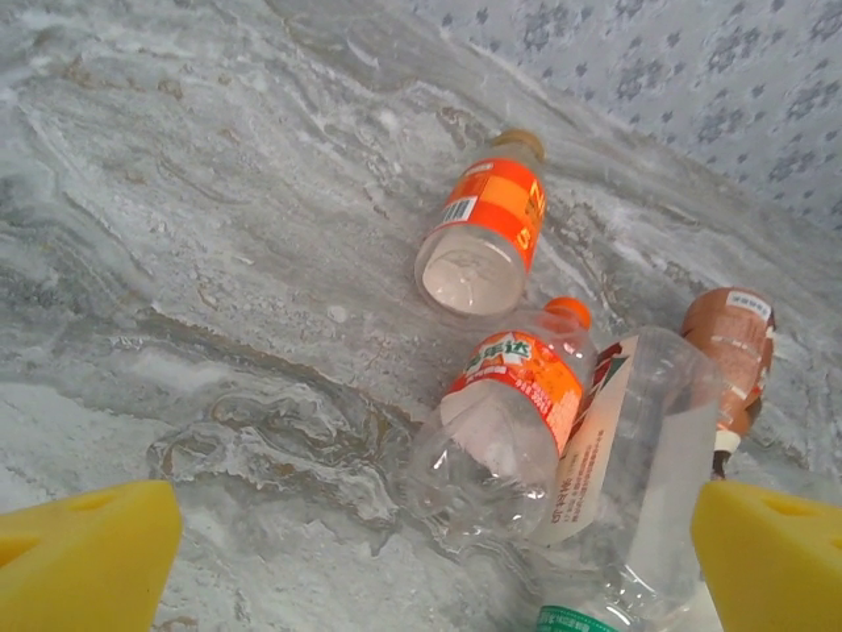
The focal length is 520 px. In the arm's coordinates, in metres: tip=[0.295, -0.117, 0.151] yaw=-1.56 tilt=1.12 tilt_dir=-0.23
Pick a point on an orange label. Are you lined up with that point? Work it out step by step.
Orange label: pixel (513, 358)
Going straight down, the gripper lands at: (274, 597)
Error right in the picture ≈ 0.081 m
Error up in the picture ≈ 0.096 m
Picture right, in the arm's axes = (cos(yaw), sin(yaw)) = (cos(-1.56), sin(-1.56)) = (0.011, -1.000)
Picture up, in the arm's axes = (-sin(yaw), cos(yaw)) = (1.000, 0.011)
Move = error right · picture right + error up · picture up = 0.081 · (0.011, -1.000) + 0.096 · (1.000, 0.011) = (0.097, -0.080) m
New position = tip + move = (0.295, -0.117) + (0.097, -0.080) = (0.392, -0.197) m
Length of the move = √(0.097² + (-0.080)²) = 0.126 m
Lined up (within 0.02 m)? 0.126 ≥ 0.02, so no
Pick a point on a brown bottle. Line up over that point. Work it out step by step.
Brown bottle: pixel (729, 323)
Going straight down, the gripper lands at: (274, 597)
Error right in the picture ≈ 0.244 m
Error up in the picture ≈ 0.159 m
Picture right, in the arm's axes = (cos(yaw), sin(yaw)) = (cos(-1.56), sin(-1.56)) = (0.011, -1.000)
Picture up, in the arm's axes = (-sin(yaw), cos(yaw)) = (1.000, 0.011)
Move = error right · picture right + error up · picture up = 0.244 · (0.011, -1.000) + 0.159 · (1.000, 0.011) = (0.162, -0.242) m
New position = tip + move = (0.295, -0.117) + (0.162, -0.242) = (0.457, -0.359) m
Length of the move = √(0.162² + (-0.242)²) = 0.291 m
Lined up to begin with (within 0.02 m)? 0.291 ≥ 0.02, so no
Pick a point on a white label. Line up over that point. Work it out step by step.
White label: pixel (738, 299)
Going straight down, the gripper lands at: (274, 597)
Error right in the picture ≈ 0.256 m
Error up in the picture ≈ 0.179 m
Picture right, in the arm's axes = (cos(yaw), sin(yaw)) = (cos(-1.56), sin(-1.56)) = (0.011, -1.000)
Picture up, in the arm's axes = (-sin(yaw), cos(yaw)) = (1.000, 0.011)
Move = error right · picture right + error up · picture up = 0.256 · (0.011, -1.000) + 0.179 · (1.000, 0.011) = (0.182, -0.254) m
New position = tip + move = (0.295, -0.117) + (0.182, -0.254) = (0.477, -0.371) m
Length of the move = √(0.182² + (-0.254)²) = 0.312 m
Lined up to begin with (within 0.02 m)? 0.312 ≥ 0.02, so no
